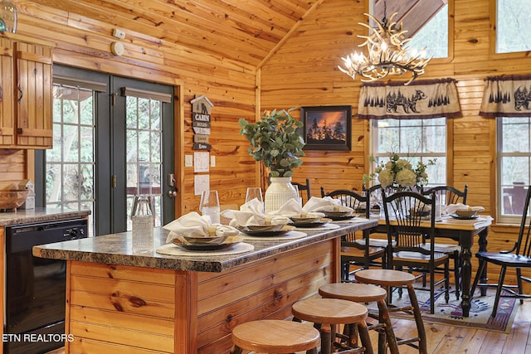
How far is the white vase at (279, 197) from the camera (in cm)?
302.0
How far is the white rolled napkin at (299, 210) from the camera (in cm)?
285.7
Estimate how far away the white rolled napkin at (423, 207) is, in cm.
495.7
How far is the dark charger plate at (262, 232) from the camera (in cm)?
245.5
